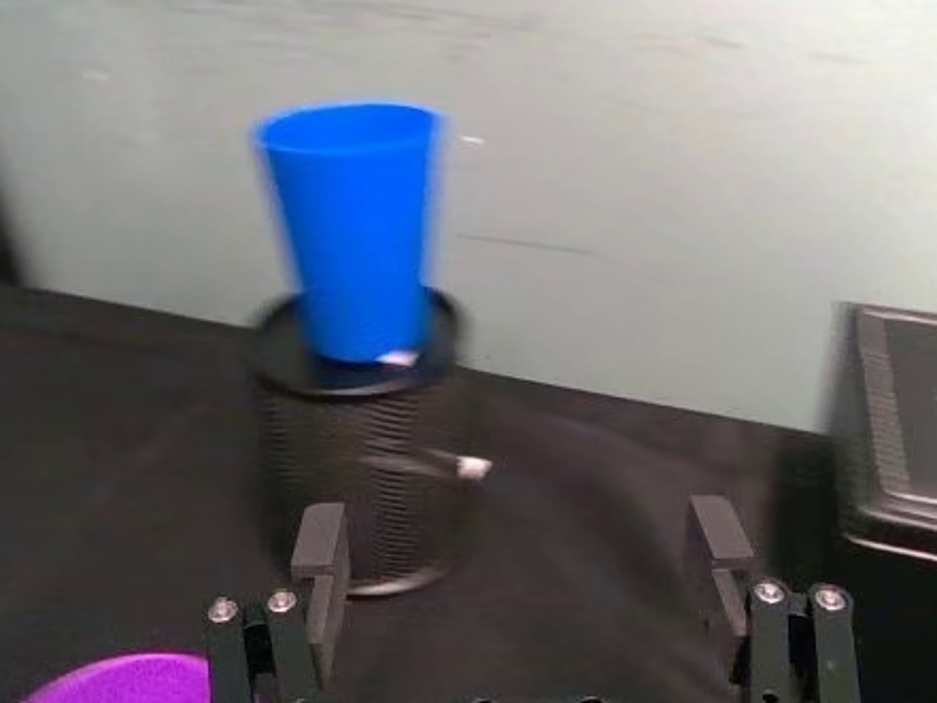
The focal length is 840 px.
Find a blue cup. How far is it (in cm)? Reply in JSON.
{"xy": [351, 168], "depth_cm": 26.2}
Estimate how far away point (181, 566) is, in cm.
34.1
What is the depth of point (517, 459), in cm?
39.4
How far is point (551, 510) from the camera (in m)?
0.362
